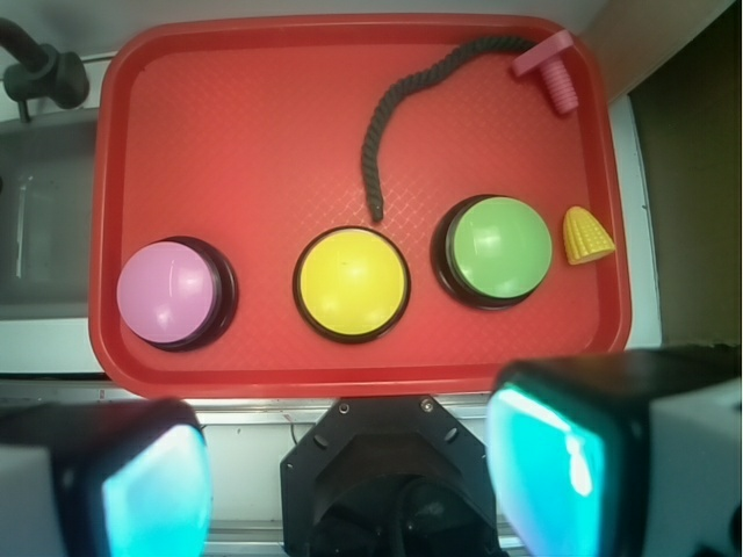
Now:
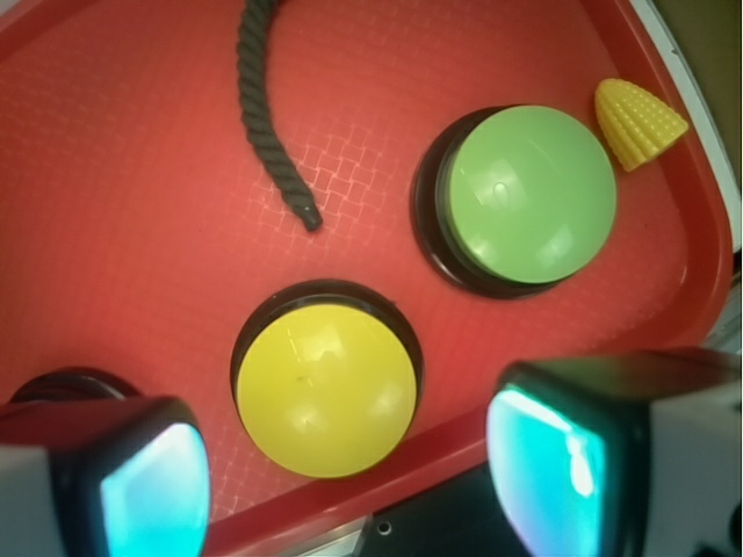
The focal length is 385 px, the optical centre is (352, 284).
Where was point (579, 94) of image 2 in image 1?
[559, 209]
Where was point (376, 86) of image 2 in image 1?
[441, 160]
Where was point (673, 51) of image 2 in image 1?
[644, 206]
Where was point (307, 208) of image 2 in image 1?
[377, 207]
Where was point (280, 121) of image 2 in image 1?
[381, 157]
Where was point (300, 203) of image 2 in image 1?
[375, 203]
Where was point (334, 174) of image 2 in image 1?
[399, 197]
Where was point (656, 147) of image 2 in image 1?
[587, 252]
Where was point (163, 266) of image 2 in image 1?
[282, 207]
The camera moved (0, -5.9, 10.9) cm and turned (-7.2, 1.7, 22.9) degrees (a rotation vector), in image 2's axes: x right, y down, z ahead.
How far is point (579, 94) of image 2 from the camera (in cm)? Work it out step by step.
Match in image 1: (559, 209)
Lens distortion: too large to triangulate
Depth by eye ~ 18.1 cm
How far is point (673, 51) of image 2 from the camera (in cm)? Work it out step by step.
Match in image 1: (644, 206)
Lens distortion: too large to triangulate
Depth by eye ~ 19.4 cm
